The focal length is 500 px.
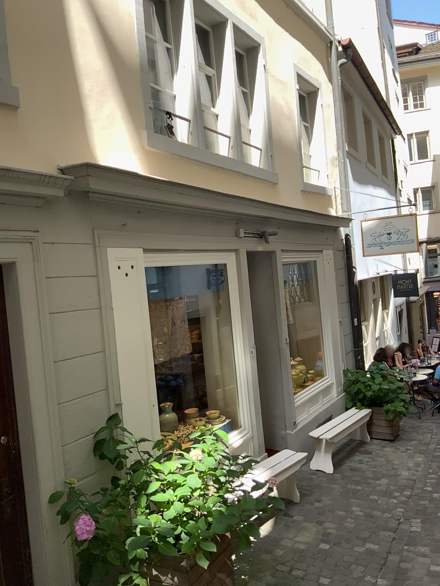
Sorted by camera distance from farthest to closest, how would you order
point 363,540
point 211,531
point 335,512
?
1. point 335,512
2. point 363,540
3. point 211,531

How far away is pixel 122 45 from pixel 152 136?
727mm

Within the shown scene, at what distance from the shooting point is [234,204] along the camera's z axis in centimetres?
475

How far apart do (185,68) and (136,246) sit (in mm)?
1938

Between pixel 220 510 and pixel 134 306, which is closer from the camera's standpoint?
pixel 220 510

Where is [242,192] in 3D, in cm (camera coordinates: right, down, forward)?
(22, -100, 495)

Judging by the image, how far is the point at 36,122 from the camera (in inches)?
123

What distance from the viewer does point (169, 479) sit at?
115 inches

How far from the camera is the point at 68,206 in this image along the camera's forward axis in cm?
331

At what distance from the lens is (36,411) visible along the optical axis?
9.90 ft

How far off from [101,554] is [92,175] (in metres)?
2.36

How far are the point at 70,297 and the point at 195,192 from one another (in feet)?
4.93

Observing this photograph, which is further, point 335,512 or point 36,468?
point 335,512

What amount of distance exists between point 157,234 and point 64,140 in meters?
1.11

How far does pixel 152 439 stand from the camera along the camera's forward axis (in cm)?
356

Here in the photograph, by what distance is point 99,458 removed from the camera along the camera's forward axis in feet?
11.2

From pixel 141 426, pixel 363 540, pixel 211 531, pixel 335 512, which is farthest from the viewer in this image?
pixel 335 512

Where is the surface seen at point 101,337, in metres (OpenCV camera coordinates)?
(-0.84, 0.31, 3.55)

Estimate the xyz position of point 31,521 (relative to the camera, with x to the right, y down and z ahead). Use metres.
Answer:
(-1.14, 1.39, 3.03)

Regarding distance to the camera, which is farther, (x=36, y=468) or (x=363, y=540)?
(x=363, y=540)

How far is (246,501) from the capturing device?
9.73 feet

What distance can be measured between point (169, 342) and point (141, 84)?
2375mm

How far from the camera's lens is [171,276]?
14.8 feet
